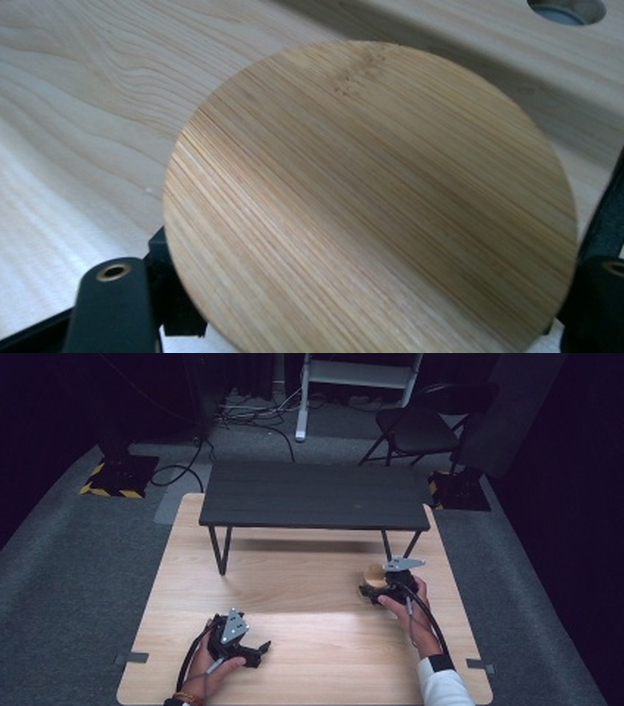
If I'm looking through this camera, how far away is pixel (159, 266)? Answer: 3.1 in
